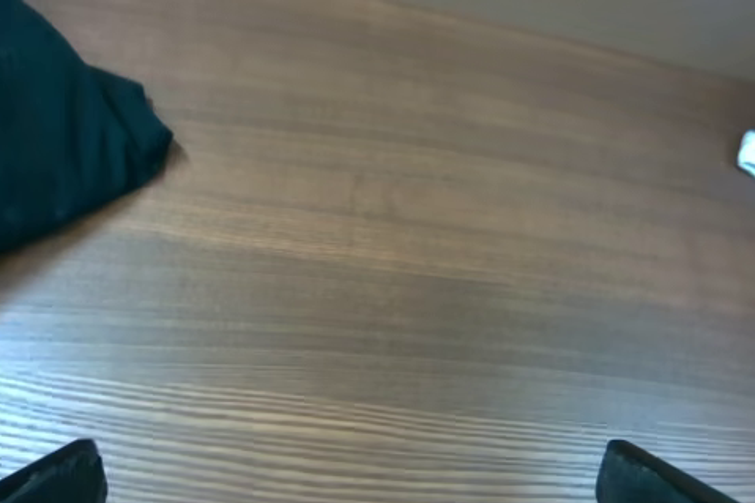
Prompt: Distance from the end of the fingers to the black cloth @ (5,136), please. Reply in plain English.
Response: The distance from the fingertips to the black cloth @ (5,136) is 0.404 m.

